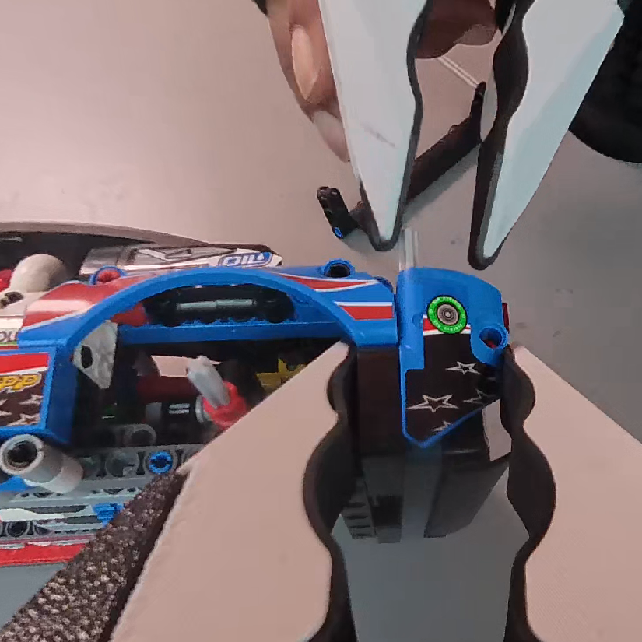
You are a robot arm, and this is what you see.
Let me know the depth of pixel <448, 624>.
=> roughly 206 mm
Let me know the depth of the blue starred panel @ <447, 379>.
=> roughly 120 mm
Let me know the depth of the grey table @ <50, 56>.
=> roughly 374 mm
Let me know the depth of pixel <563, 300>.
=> roughly 273 mm
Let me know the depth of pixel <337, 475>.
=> roughly 102 mm
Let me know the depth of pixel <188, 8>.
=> roughly 389 mm
